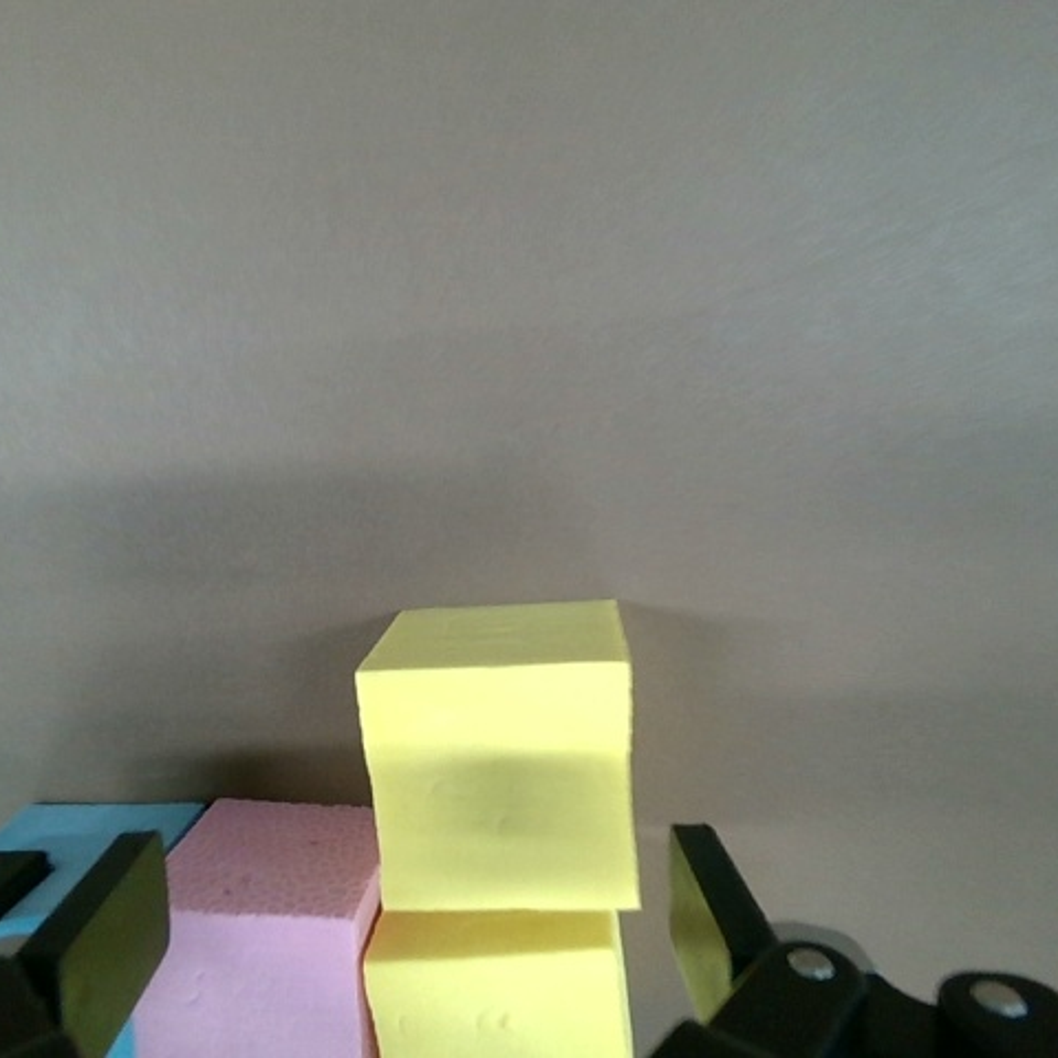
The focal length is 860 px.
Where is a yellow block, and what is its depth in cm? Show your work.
Position in the image: (497, 706)
Opposite edges: (369, 764), (629, 754)
Span in the image = sqrt((629 - 369)**2 + (764 - 754)**2) = 260 px
True span ~ 5.8 cm
Distance = focal length * true span / span in the image = 860 * 5.8 / 260 = 19.2 cm
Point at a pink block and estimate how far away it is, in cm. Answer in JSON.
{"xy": [276, 893], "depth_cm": 21.3}
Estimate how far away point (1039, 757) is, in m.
0.238
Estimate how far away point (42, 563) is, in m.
0.262
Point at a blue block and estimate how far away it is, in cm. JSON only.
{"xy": [76, 836], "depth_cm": 24.7}
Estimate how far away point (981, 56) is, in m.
0.214
